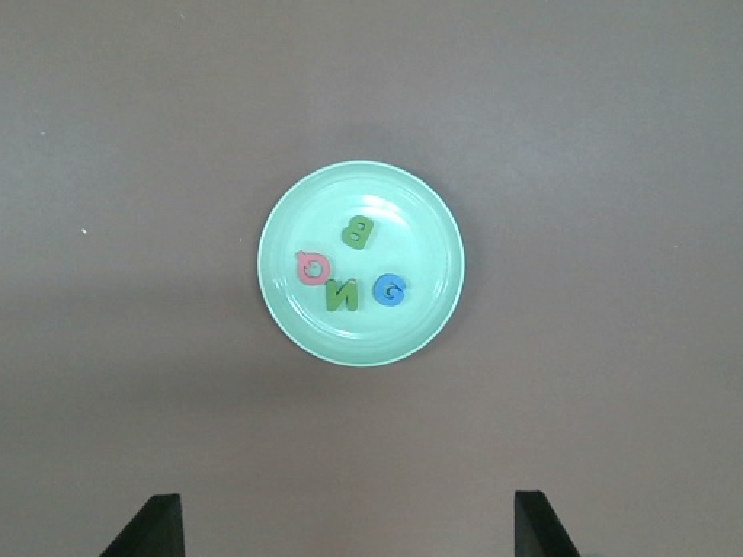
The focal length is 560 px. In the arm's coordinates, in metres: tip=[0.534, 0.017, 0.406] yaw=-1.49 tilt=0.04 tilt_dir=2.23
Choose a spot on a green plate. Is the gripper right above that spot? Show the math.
Green plate: at (361, 245)
Spot straight below the gripper: (385, 301)
Error right in the picture ≈ -0.024 m
Error up in the picture ≈ 0.056 m
Picture right, in the arm's axes = (cos(yaw), sin(yaw)) = (cos(-1.49), sin(-1.49)) = (0.081, -0.997)
Picture up, in the arm's axes = (-sin(yaw), cos(yaw)) = (0.997, 0.081)
Move = error right · picture right + error up · picture up = -0.024 · (0.081, -0.997) + 0.056 · (0.997, 0.081) = (0.054, 0.028) m
Goal = tip + move = (0.534, 0.017) + (0.054, 0.028) = (0.588, 0.045) m
Distance to move = √(0.054² + 0.028²) = 0.061 m
Lined up (within 0.02 m)? 0.061 ≥ 0.02, so no
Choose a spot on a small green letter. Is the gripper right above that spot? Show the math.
Small green letter: at (339, 294)
Spot straight below the gripper: (385, 301)
Error right in the picture ≈ -0.046 m
Error up in the picture ≈ 0.008 m
Picture right, in the arm's axes = (cos(yaw), sin(yaw)) = (cos(-1.49), sin(-1.49)) = (0.081, -0.997)
Picture up, in the arm's axes = (-sin(yaw), cos(yaw)) = (0.997, 0.081)
Move = error right · picture right + error up · picture up = -0.046 · (0.081, -0.997) + 0.008 · (0.997, 0.081) = (0.004, 0.047) m
Goal = tip + move = (0.534, 0.017) + (0.004, 0.047) = (0.538, 0.064) m
Distance to move = √(0.004² + 0.047²) = 0.047 m
Lined up (within 0.02 m)? 0.047 ≥ 0.02, so no
